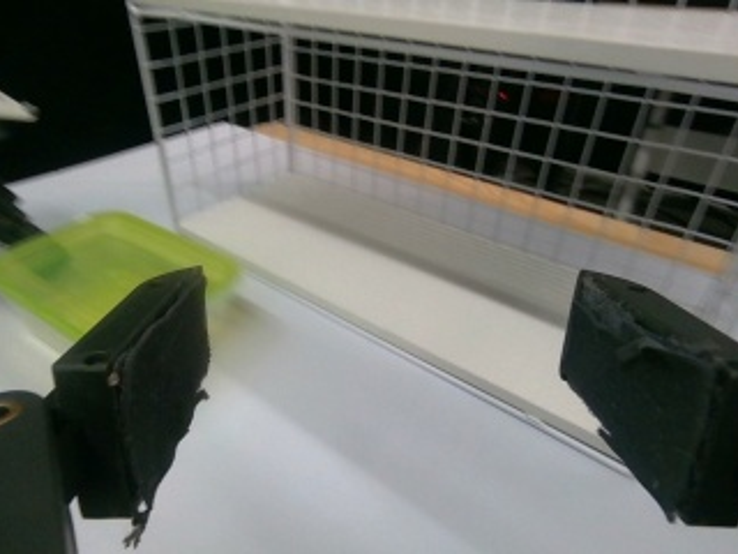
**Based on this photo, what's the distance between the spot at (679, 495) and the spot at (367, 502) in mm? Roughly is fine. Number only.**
195

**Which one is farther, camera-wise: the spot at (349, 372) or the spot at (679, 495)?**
spot at (349, 372)

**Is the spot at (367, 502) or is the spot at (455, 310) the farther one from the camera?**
spot at (455, 310)

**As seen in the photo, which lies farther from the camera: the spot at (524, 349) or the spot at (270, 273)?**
spot at (270, 273)

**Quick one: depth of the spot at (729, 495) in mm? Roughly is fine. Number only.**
72

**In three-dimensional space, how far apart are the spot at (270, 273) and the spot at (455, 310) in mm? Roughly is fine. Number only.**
142

